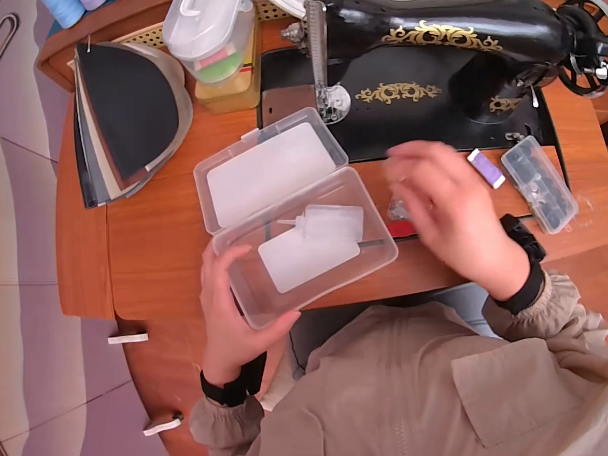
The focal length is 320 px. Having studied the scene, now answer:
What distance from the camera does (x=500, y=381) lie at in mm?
184

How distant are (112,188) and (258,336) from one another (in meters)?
0.241

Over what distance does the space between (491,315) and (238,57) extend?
0.426 meters

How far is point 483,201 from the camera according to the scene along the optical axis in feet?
0.734

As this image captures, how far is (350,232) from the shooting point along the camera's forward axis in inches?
14.21

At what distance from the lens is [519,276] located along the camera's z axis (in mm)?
243

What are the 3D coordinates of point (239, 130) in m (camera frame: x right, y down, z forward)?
(-0.086, -0.123, 0.392)

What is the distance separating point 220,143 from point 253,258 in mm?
152

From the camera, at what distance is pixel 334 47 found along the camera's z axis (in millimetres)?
256

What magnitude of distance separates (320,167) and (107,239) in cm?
32.0

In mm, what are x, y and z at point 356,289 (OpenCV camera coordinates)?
(59, 71, 357)

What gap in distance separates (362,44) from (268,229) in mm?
231

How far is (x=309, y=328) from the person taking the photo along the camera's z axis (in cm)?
55.8

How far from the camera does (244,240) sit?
37.9 centimetres

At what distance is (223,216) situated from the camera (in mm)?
352

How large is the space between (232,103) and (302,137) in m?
0.099

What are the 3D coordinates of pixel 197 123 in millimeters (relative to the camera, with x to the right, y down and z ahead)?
(-149, -139, 405)

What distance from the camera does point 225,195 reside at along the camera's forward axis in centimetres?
36.2
